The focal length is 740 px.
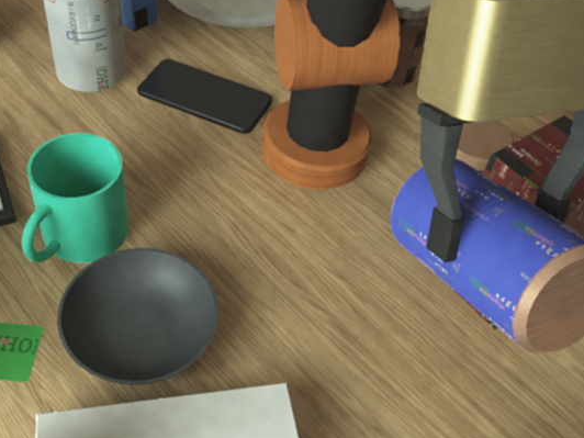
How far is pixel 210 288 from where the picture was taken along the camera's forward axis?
64.3 cm

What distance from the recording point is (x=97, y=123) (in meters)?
0.809

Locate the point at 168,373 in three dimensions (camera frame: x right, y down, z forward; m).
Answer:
(-0.100, 0.126, 0.598)

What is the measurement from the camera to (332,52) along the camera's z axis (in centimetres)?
65.8

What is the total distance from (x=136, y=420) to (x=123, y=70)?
17.55 inches

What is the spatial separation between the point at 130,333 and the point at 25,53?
424 millimetres

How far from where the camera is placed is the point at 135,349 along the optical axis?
629mm

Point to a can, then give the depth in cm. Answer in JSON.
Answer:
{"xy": [512, 260], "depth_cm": 38.9}

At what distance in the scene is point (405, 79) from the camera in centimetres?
88.4

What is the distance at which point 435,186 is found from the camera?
1.313 ft

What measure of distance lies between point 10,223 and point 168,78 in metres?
0.263

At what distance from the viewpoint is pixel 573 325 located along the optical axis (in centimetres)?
40.3

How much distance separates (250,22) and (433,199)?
56.5cm

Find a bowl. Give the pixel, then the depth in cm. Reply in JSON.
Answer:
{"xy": [137, 316], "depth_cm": 65.1}

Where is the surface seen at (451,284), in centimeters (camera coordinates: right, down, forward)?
(9.1, 3.8, 43.5)

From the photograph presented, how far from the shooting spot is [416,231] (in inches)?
17.69
